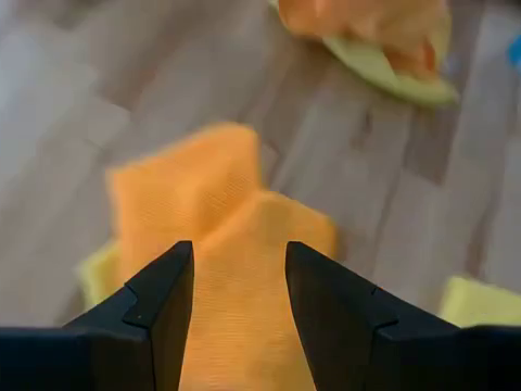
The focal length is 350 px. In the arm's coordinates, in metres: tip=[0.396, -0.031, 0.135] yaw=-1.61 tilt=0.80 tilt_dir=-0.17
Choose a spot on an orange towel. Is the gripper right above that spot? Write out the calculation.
Orange towel: at (189, 194)
Going straight down, the gripper lands at: (210, 305)
Error right in the picture ≈ -0.012 m
Error up in the picture ≈ 0.062 m
Picture right, in the arm's axes = (cos(yaw), sin(yaw)) = (cos(-1.61), sin(-1.61)) = (-0.039, -0.999)
Picture up, in the arm's axes = (-sin(yaw), cos(yaw)) = (0.999, -0.039)
Move = error right × picture right + error up × picture up = -0.012 × (-0.039, -0.999) + 0.062 × (0.999, -0.039) = (0.062, 0.010) m
New position = tip + move = (0.396, -0.031) + (0.062, 0.010) = (0.458, -0.021) m
Length of the move = √(0.062² + 0.010²) = 0.063 m
Lined up (within 0.02 m)? 0.063 ≥ 0.02, so no
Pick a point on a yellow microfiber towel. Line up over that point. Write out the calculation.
Yellow microfiber towel: at (478, 303)
Going straight down, the gripper lands at: (210, 305)
Error right in the picture ≈ 0.181 m
Error up in the picture ≈ 0.006 m
Picture right, in the arm's axes = (cos(yaw), sin(yaw)) = (cos(-1.61), sin(-1.61)) = (-0.039, -0.999)
Picture up, in the arm's axes = (-sin(yaw), cos(yaw)) = (0.999, -0.039)
Move = error right × picture right + error up × picture up = 0.181 × (-0.039, -0.999) + 0.006 × (0.999, -0.039) = (-0.001, -0.181) m
New position = tip + move = (0.396, -0.031) + (-0.001, -0.181) = (0.395, -0.212) m
Length of the move = √((-0.001)² + (-0.181)²) = 0.181 m
Lined up to begin with (within 0.02 m)? 0.181 ≥ 0.02, so no
